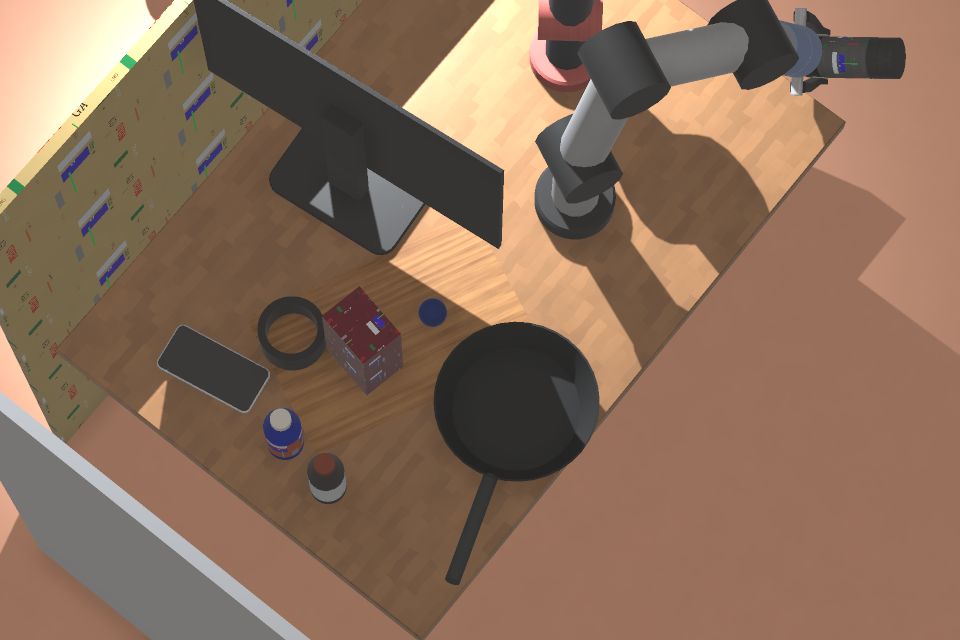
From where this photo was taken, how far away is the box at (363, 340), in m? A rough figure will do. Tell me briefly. About 4.3 metres from the camera.
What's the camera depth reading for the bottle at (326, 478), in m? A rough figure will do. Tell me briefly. That's 4.3 metres.
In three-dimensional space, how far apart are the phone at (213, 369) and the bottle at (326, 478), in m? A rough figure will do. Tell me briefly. About 0.3 metres apart.
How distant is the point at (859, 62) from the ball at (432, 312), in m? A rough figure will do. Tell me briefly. 0.7 metres
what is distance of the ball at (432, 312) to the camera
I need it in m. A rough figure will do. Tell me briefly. It's roughly 4.5 metres from the lens.
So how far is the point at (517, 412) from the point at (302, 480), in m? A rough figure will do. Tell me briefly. Close to 0.3 metres.
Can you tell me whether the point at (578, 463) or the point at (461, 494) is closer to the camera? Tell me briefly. The point at (461, 494) is closer to the camera.
